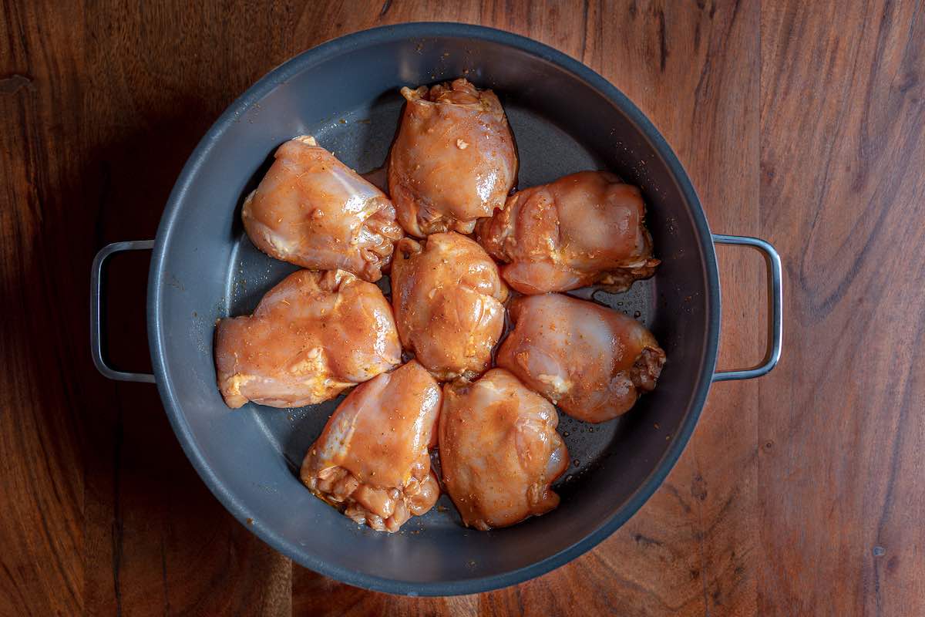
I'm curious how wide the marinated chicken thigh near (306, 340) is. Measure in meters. 0.073 m
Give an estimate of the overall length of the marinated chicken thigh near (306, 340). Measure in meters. 0.105 m
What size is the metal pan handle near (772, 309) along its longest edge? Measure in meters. 0.071 m
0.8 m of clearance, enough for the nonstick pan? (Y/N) Y
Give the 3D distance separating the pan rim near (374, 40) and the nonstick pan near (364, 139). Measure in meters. 0.075 m
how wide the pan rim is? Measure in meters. 0.293 m
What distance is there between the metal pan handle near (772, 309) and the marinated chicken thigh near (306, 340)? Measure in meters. 0.254 m
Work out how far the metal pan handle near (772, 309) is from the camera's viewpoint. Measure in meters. 0.417 m
